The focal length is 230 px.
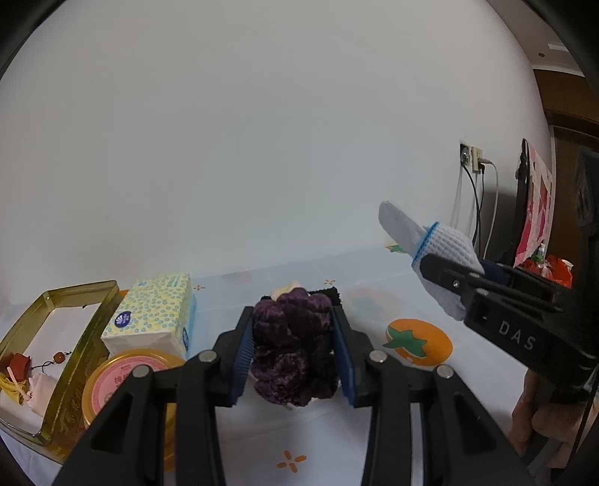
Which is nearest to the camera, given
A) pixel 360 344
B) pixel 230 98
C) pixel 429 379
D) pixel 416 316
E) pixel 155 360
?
pixel 429 379

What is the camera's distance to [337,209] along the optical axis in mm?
438

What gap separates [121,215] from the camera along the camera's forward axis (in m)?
0.311

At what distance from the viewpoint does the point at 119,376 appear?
0.400ft

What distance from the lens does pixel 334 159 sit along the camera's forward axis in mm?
398

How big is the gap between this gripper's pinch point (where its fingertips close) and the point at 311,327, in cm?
2.9

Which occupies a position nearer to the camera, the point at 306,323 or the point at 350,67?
the point at 306,323

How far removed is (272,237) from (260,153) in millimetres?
151

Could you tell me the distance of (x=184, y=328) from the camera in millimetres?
219

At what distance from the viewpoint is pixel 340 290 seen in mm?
347

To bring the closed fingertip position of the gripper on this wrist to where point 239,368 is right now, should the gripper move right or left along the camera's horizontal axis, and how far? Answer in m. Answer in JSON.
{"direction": "left", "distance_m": 0.019}

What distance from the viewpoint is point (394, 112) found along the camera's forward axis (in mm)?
397

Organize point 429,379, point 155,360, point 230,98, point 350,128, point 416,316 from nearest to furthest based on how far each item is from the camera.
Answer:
point 429,379 → point 155,360 → point 416,316 → point 230,98 → point 350,128

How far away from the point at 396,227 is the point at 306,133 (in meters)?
0.279

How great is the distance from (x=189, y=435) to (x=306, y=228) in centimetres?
40.7

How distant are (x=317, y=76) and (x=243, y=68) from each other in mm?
134

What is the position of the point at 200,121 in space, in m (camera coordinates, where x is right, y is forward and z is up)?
(-0.147, 0.302, 0.215)

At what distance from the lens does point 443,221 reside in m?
0.564

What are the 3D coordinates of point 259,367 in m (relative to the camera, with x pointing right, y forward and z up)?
(-0.015, 0.099, -0.053)

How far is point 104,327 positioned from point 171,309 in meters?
0.116

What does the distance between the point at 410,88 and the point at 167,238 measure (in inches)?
24.54

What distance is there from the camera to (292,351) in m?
0.099

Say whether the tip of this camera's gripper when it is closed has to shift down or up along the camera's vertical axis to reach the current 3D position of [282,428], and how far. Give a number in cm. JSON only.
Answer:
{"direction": "down", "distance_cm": 10.2}

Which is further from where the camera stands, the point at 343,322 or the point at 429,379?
the point at 343,322

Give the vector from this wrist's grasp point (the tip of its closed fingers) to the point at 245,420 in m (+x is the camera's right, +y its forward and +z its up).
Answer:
(-0.037, 0.019, -0.100)

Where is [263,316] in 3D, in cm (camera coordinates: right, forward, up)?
(-1.3, 10.4, -2.8)

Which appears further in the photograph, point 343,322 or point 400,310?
point 400,310
